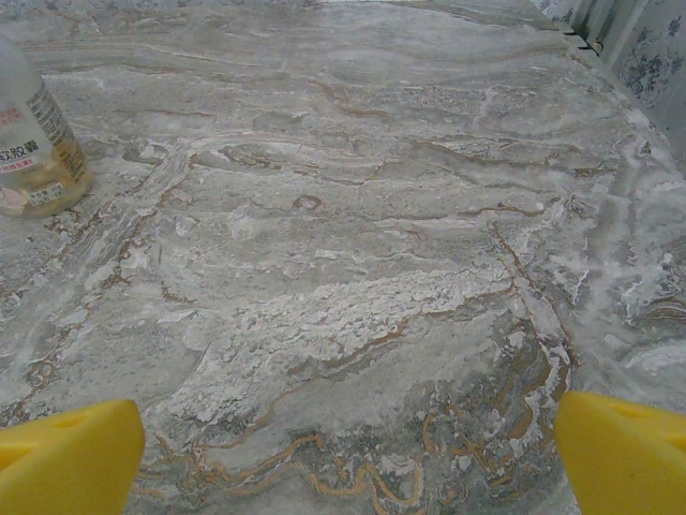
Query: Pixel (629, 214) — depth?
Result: Roughly 22.1 cm
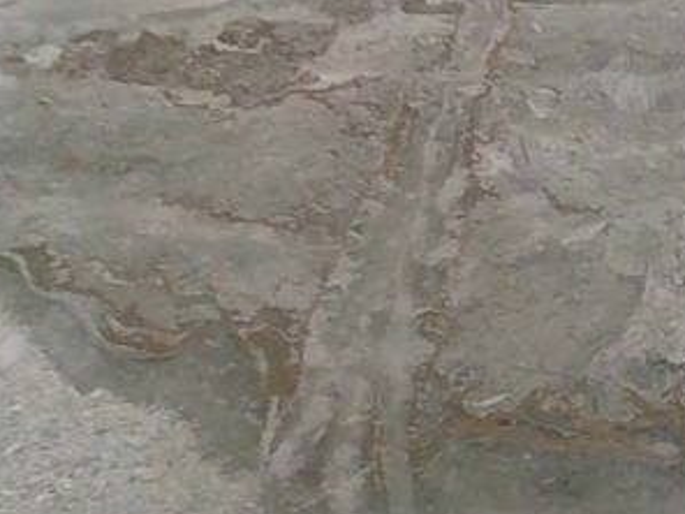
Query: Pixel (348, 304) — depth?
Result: Roughly 28.1 cm
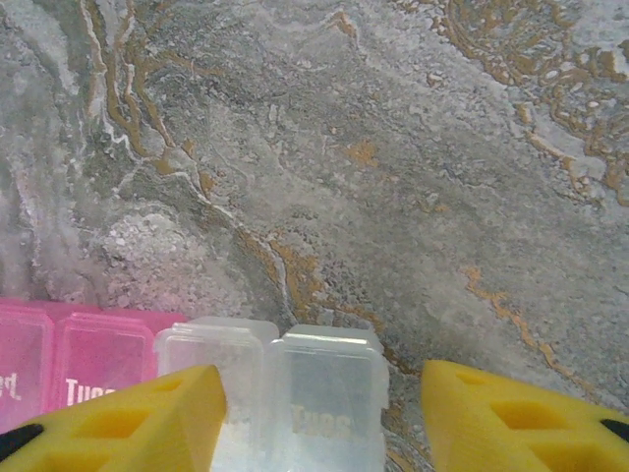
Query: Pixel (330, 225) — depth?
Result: Roughly 11.3 cm
